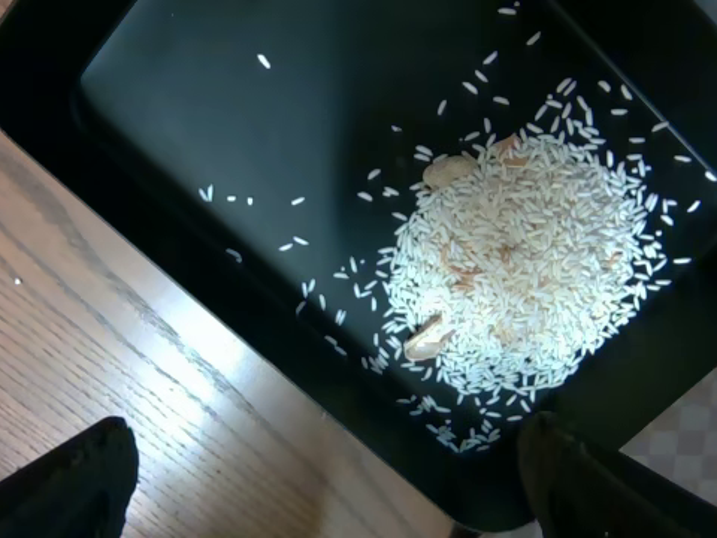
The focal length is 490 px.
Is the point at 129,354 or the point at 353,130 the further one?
the point at 129,354

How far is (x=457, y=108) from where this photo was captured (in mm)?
203

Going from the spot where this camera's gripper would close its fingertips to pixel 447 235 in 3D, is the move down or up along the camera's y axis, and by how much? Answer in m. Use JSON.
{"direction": "up", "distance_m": 0.048}

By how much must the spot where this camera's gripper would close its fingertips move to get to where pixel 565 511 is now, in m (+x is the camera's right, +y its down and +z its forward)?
(0.038, 0.002, -0.022)

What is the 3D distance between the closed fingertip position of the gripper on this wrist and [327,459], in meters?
0.15

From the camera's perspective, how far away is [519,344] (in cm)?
22.4

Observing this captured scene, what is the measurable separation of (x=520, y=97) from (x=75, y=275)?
21.0cm

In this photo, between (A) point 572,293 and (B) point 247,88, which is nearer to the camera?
(B) point 247,88

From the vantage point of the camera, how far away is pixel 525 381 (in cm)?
22.9

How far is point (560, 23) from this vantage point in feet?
0.65

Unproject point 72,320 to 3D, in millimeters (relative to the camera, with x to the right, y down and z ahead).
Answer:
(-135, 24, 219)

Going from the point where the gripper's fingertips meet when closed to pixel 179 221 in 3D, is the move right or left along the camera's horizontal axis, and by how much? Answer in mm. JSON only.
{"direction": "left", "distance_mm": 70}

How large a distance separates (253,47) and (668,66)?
0.16m

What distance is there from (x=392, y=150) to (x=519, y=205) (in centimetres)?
5.8

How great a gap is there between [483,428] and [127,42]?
23.2cm

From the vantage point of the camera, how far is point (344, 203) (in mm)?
209

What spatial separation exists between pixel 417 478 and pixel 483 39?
7.03 inches

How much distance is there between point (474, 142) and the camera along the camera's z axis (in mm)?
206

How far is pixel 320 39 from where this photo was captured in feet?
0.64

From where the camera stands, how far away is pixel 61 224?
0.687 feet

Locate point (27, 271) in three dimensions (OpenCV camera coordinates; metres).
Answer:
(-0.154, 0.001, 0.213)

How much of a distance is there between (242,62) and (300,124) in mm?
35

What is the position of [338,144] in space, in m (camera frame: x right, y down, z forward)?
(-0.009, -0.052, 0.204)

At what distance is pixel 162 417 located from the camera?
0.757 ft

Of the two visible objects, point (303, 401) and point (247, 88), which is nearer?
point (247, 88)
